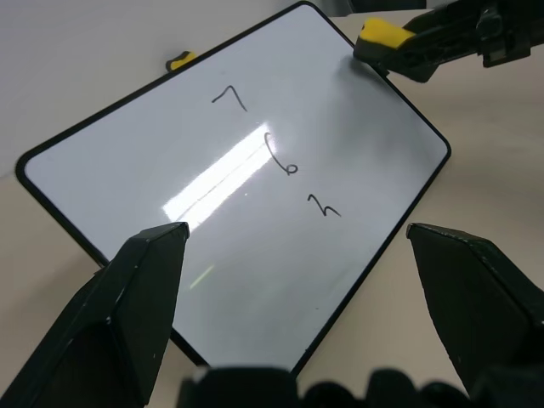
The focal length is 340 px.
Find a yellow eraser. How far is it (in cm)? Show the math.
Position in the image: (378, 31)
Edges: (363, 26), (405, 40)
Size in the image = √((405 − 363)² + (40 − 26)²) = 44 px
Physical size ≈ 3.6 cm
Depth = focal length × physical size ÷ size in the image = 340 × 3.6 ÷ 44 = 27.8 cm
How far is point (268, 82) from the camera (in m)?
0.26
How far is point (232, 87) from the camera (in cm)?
24.2
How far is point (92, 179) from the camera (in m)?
0.19
